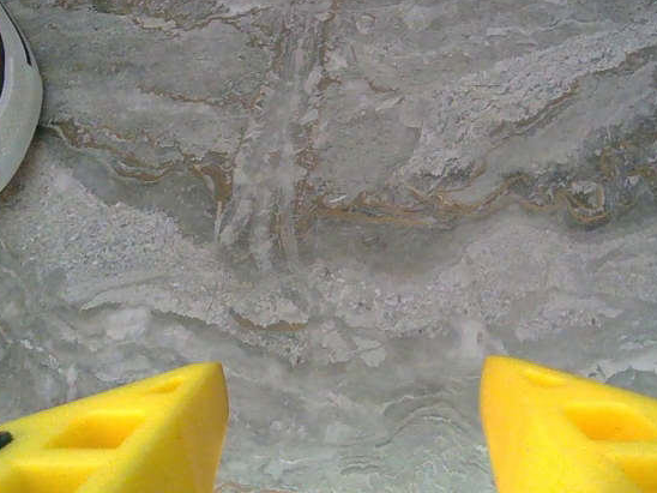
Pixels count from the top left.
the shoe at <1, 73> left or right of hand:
left
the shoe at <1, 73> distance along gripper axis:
196 mm
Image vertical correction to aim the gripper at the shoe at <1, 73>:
up
